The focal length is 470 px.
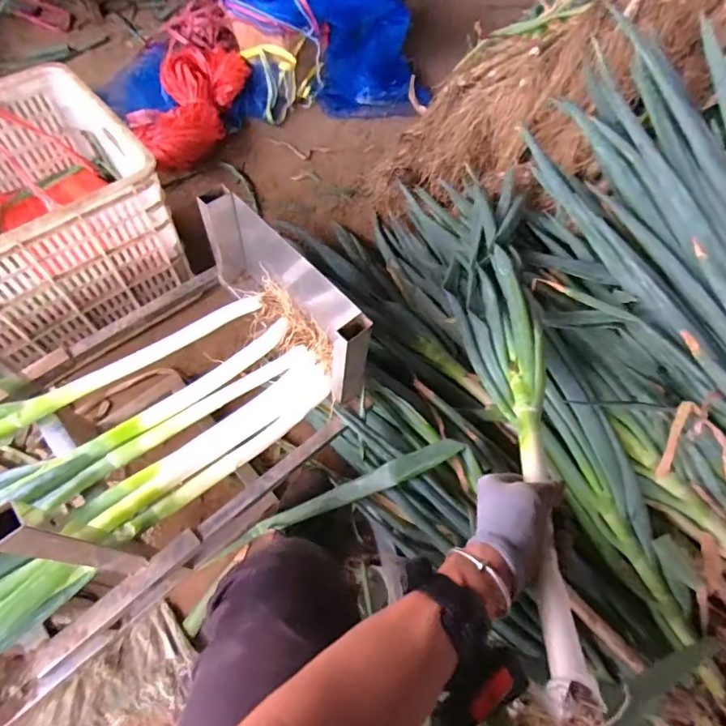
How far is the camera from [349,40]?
108.1 cm

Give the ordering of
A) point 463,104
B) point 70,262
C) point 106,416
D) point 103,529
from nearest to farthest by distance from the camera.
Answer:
point 103,529
point 70,262
point 106,416
point 463,104

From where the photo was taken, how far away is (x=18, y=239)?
61.1cm

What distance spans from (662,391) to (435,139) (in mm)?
662

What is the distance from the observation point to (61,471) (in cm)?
55.0

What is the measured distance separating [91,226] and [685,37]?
0.938 metres

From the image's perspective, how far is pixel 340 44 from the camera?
1085 mm

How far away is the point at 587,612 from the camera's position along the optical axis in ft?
1.893

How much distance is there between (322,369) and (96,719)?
1.789 feet

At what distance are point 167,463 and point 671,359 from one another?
0.682 m

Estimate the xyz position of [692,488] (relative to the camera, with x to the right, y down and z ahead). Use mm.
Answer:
(461, 176, 654)

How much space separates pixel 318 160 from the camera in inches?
43.71

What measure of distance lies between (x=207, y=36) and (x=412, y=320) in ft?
3.271

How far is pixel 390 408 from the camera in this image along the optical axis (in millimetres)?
712

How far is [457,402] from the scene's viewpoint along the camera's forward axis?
0.748 metres

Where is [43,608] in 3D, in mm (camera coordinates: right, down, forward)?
(-328, 252, 479)

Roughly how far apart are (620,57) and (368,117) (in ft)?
2.053

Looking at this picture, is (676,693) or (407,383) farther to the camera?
(407,383)

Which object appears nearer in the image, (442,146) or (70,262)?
(70,262)

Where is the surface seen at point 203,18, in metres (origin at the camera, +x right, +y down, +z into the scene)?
(-0.424, -0.918, 1.243)

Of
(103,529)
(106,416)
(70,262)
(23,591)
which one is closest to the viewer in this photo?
(23,591)

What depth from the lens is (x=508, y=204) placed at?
79.3 cm

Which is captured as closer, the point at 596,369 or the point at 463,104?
the point at 596,369
